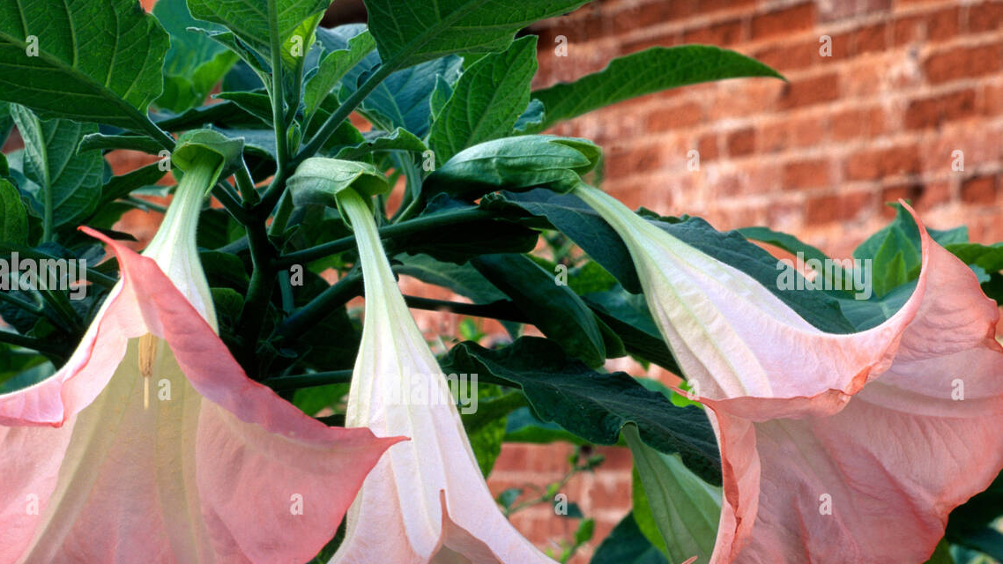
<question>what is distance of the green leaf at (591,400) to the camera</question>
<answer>Depth: 736 millimeters.</answer>
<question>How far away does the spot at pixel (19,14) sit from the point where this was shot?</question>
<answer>The camera is 706 millimeters from the spot at pixel (19,14).</answer>
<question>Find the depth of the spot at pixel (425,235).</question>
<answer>Looks like 789 millimeters.</answer>
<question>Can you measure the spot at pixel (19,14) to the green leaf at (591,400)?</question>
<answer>I'd say 321 millimeters.</answer>
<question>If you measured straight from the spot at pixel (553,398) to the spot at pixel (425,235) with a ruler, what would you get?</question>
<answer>Straight line: 119 millimeters.</answer>
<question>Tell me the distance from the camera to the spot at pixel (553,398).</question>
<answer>About 734 millimeters from the camera.</answer>
